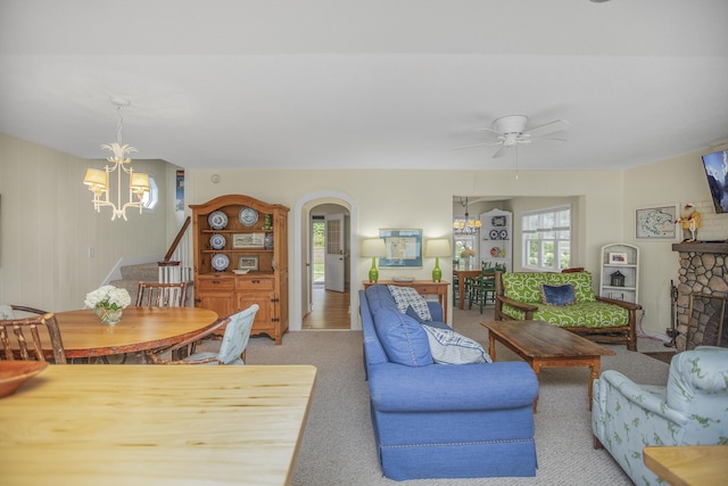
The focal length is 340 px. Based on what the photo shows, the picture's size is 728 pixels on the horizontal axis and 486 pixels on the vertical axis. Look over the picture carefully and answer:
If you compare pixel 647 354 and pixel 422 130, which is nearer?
pixel 422 130

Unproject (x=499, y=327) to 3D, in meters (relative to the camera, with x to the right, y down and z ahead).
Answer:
(1.36, 0.84, 3.40)

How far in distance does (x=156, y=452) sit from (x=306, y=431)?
201cm

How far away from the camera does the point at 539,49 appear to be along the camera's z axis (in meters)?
1.98

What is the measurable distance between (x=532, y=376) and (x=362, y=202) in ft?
12.3

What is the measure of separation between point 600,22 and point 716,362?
1728 mm

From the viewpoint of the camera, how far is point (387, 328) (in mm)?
2123

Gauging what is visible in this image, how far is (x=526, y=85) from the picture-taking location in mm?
2434

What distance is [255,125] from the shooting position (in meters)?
3.30

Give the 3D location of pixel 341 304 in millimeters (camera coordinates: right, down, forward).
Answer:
(-470, 1300, 7219)

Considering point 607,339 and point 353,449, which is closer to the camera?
point 353,449

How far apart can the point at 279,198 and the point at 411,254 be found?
221 cm

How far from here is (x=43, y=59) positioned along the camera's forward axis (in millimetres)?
2084

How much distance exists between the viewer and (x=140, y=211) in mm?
5480

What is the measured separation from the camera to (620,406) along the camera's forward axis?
6.66 ft

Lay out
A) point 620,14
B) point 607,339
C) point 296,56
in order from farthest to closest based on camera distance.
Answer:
point 607,339 → point 296,56 → point 620,14

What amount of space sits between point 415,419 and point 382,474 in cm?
41

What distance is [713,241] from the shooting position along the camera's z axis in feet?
12.8

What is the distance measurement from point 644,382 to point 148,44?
4.84 m

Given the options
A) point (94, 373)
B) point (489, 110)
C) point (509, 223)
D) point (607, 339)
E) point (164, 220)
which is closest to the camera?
point (94, 373)

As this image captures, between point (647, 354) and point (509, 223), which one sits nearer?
point (647, 354)

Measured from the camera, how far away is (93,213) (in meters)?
4.77

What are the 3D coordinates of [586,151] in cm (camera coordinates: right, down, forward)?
(276, -113, 424)
